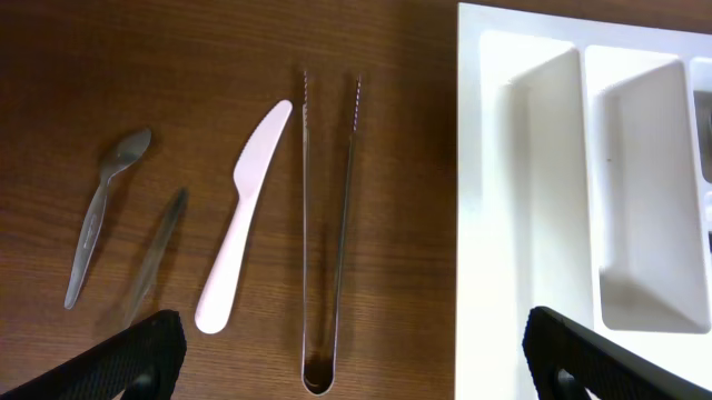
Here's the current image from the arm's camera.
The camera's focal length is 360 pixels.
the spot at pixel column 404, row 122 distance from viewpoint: 28 centimeters
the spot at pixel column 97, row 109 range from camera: 26 centimeters
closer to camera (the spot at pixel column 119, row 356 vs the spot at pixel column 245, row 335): The spot at pixel column 119, row 356
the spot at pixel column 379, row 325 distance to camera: 25 centimeters
